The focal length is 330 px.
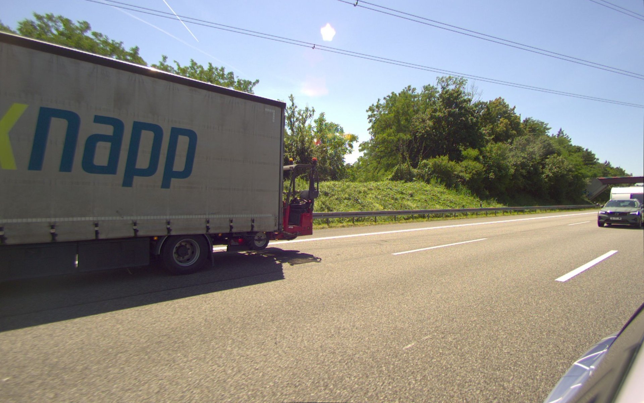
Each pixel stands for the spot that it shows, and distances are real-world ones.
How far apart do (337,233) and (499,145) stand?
3674 centimetres

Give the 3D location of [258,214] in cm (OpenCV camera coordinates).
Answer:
(-133, 36, 743)

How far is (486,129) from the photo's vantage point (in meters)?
47.3

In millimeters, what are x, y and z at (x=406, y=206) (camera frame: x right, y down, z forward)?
(6936, 685, 26116)

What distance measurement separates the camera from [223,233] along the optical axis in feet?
24.2

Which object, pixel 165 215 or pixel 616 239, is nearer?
pixel 165 215

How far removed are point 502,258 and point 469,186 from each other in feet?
108

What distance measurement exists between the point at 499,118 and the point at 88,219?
6542 centimetres

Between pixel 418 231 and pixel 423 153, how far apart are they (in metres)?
34.8

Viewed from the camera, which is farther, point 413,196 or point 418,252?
point 413,196

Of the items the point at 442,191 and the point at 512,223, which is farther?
the point at 442,191

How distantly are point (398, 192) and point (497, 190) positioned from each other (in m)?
20.1

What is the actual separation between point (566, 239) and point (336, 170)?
82.0 ft

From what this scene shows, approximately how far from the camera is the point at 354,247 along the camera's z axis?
9978 mm

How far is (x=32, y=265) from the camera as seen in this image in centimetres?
506

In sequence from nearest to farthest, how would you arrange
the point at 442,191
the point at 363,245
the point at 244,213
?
the point at 244,213, the point at 363,245, the point at 442,191

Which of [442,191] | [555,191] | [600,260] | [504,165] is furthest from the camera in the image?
[555,191]

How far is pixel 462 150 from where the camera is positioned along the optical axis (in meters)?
45.6

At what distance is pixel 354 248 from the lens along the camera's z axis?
9.79 metres

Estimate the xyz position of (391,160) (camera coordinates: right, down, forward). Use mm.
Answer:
(13892, -6682, 62523)

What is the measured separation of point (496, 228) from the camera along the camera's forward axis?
16.2 m

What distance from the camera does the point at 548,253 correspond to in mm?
8998

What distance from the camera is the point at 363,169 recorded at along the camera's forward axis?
57.5 metres
